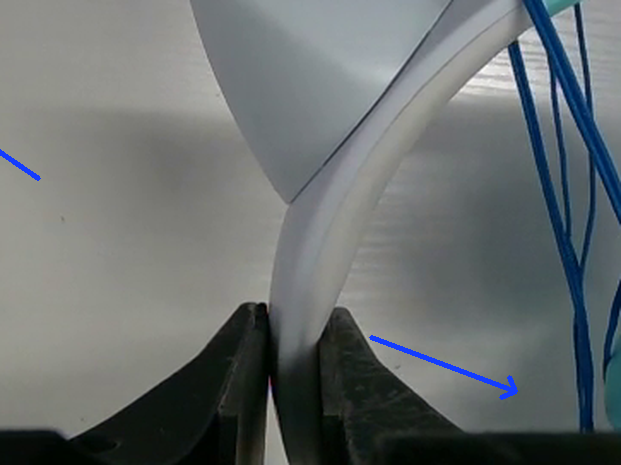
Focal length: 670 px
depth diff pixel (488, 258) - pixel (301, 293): 112 mm
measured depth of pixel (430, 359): 228 mm
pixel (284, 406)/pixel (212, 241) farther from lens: pixel (212, 241)
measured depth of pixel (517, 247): 232 mm
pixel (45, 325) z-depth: 205 mm
